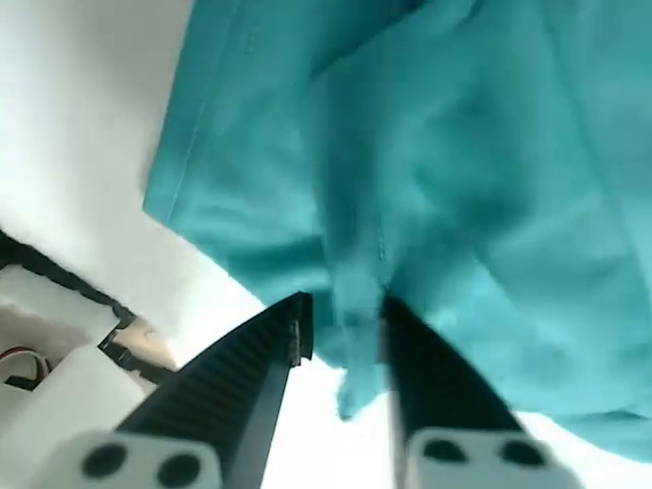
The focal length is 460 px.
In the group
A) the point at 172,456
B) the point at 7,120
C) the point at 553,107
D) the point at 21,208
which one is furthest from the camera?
the point at 21,208

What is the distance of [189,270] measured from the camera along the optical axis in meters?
0.171

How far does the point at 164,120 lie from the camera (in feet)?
0.431

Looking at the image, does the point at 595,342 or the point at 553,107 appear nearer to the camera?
the point at 553,107

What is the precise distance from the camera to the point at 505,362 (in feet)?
0.461

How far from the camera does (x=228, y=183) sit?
132mm

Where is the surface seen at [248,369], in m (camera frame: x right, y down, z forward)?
(-0.019, 0.027, 0.101)

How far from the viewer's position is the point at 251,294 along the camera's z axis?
16.8 centimetres

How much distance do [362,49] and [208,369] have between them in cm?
7.7

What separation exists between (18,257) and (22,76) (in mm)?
92

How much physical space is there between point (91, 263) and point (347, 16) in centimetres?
14.7

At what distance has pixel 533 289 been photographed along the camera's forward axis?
4.80 inches

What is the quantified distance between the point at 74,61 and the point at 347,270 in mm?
99

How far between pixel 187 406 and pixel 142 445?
0.57 inches

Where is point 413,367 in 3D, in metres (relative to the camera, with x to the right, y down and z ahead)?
(0.017, 0.027, 0.102)

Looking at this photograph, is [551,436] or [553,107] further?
[551,436]

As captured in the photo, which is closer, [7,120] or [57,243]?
[7,120]

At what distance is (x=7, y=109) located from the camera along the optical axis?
0.152 m

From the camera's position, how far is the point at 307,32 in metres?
0.103

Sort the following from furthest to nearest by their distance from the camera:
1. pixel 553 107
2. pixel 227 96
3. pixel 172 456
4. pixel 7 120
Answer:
pixel 7 120, pixel 227 96, pixel 553 107, pixel 172 456

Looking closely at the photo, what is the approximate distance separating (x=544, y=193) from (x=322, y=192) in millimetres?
54

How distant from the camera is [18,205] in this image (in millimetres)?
181

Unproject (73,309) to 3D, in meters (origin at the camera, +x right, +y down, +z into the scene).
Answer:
(-0.112, 0.027, 0.196)
